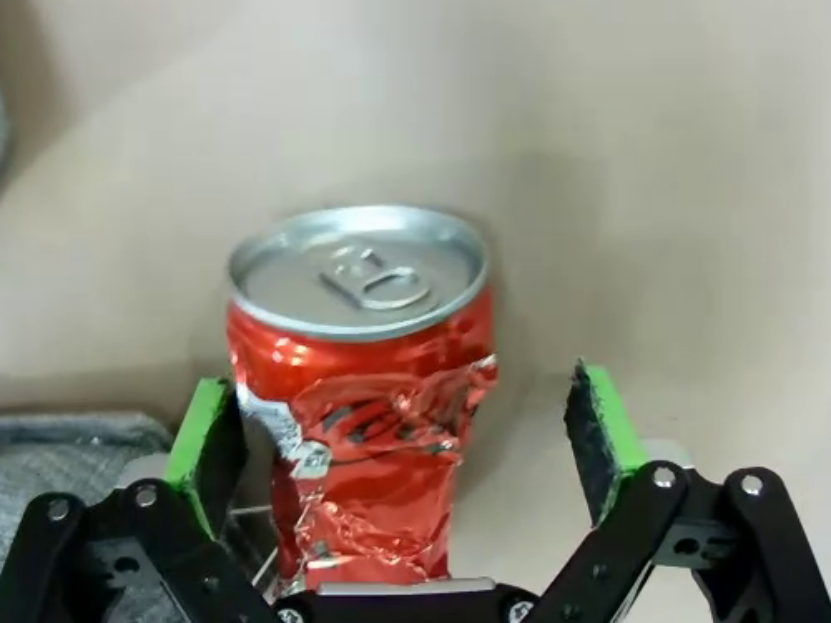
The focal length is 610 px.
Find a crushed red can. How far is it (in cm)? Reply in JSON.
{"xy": [356, 387], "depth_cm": 11.1}
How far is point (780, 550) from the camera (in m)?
0.07
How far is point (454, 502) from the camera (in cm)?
18.1
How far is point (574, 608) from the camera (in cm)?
7.2
